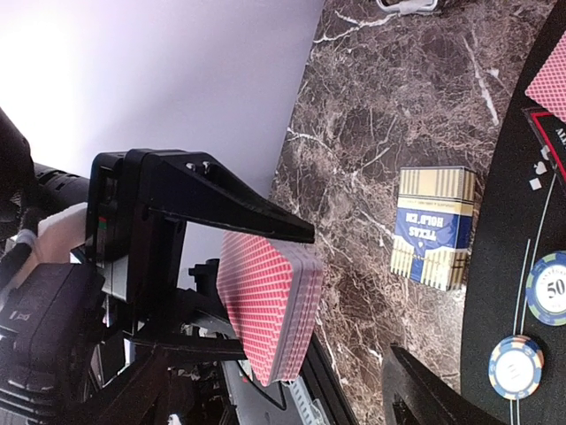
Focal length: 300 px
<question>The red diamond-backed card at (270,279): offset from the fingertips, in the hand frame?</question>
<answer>0.2 cm left, 1.1 cm up and 3.5 cm forward.</answer>
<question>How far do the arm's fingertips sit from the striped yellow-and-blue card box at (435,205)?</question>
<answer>17.3 cm.</answer>
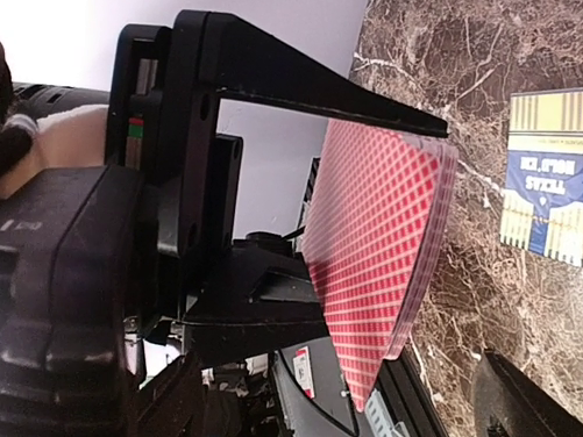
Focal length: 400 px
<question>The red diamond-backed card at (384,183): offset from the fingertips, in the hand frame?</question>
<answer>1.1 cm right, 4.5 cm up and 2.4 cm forward.</answer>
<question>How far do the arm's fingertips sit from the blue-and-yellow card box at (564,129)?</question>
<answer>16.7 cm.</answer>
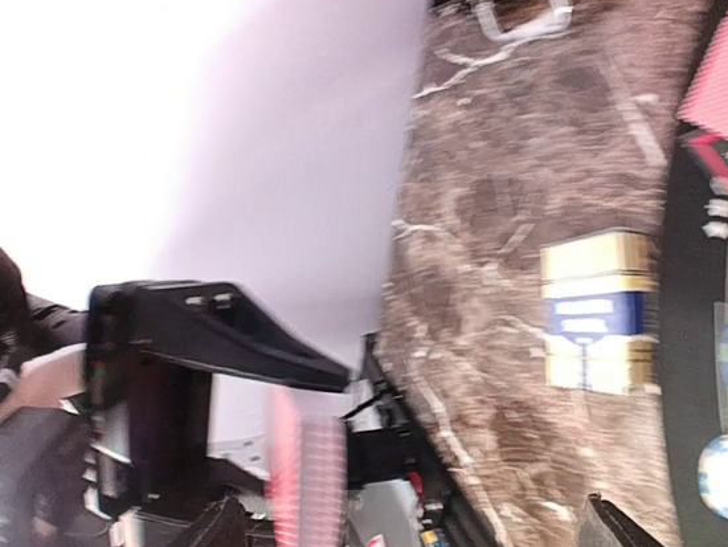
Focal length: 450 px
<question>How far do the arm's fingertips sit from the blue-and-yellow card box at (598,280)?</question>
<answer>19.0 cm.</answer>
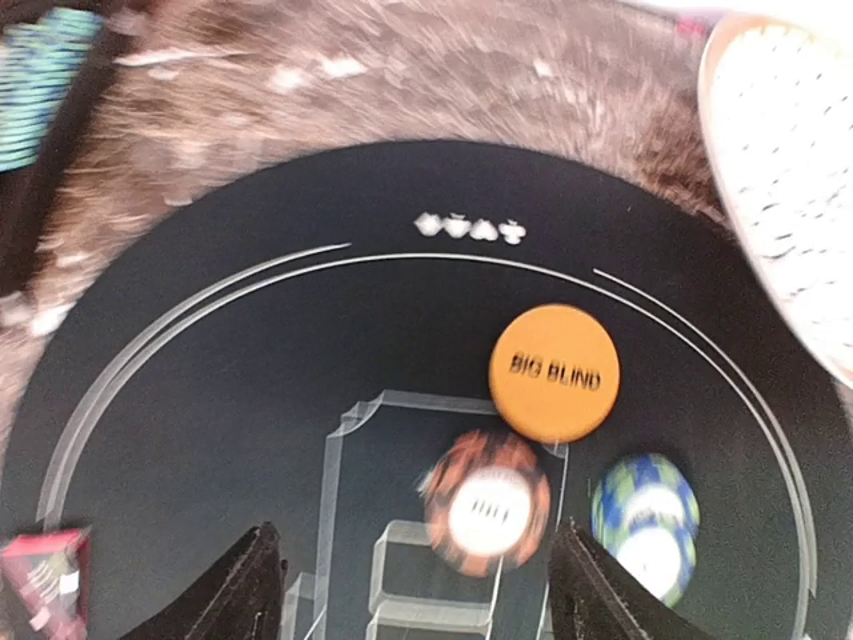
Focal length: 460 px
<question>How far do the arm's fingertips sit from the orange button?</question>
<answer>9.4 cm.</answer>
